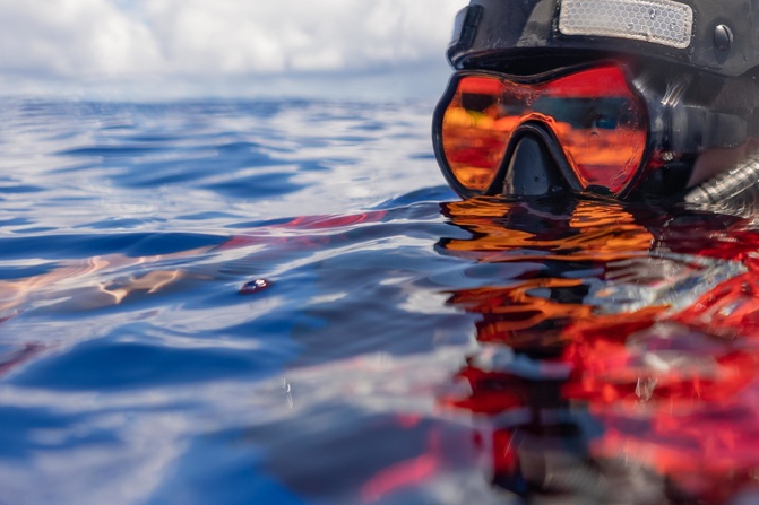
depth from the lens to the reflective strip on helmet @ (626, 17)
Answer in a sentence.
From where the picture was taken, the reflective strip on helmet @ (626, 17) is about 613 mm away.
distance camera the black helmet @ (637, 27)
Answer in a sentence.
The image puts the black helmet @ (637, 27) at a depth of 613 mm.
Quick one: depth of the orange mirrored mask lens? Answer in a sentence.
The camera sees the orange mirrored mask lens at a depth of 637 mm.
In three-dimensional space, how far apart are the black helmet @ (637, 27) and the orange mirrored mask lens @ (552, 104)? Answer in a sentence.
The distance of the black helmet @ (637, 27) from the orange mirrored mask lens @ (552, 104) is about 70 mm.
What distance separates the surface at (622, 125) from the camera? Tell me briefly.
The surface at (622, 125) sits 619 mm from the camera.
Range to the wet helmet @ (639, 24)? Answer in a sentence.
Looking through the camera, the wet helmet @ (639, 24) is about 613 mm away.
